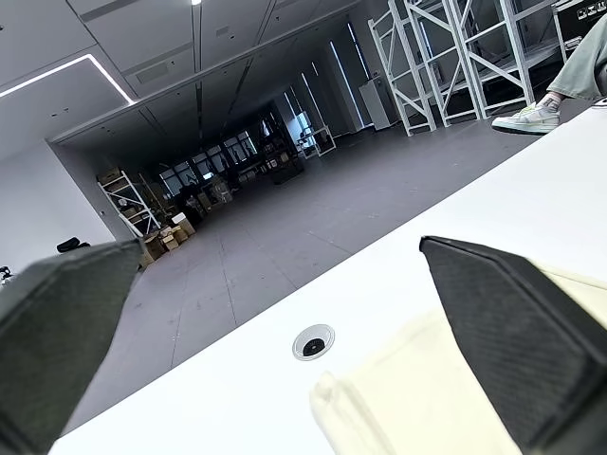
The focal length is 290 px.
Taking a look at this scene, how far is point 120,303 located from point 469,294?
0.095 meters

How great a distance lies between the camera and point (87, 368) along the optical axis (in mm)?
67

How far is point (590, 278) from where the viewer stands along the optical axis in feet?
0.981

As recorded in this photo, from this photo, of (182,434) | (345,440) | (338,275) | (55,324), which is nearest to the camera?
(55,324)

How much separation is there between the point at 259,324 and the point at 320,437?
278mm

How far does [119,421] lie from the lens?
1.514ft

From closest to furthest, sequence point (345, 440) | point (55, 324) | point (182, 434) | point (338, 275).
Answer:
1. point (55, 324)
2. point (345, 440)
3. point (182, 434)
4. point (338, 275)

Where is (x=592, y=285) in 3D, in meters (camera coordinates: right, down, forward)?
(0.296, 0.048, 0.289)

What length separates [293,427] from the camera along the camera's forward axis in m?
0.304

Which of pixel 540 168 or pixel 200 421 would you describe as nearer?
pixel 200 421

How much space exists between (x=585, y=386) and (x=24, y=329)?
0.095 m

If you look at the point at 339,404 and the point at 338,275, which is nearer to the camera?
the point at 339,404

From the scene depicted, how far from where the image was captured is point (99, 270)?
2.88 inches

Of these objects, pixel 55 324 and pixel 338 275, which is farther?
pixel 338 275

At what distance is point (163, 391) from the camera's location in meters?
0.479

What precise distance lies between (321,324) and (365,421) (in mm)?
182

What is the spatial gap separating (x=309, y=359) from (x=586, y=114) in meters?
0.941

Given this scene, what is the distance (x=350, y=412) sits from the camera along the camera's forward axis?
0.951ft

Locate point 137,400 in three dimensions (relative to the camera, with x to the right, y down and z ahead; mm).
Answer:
(-280, 278, 494)

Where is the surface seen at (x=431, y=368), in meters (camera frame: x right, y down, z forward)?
(0.133, 0.132, 0.293)

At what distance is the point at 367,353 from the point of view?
0.354 m

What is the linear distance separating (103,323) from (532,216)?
0.561m

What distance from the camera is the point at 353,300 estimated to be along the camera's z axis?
1.535 ft
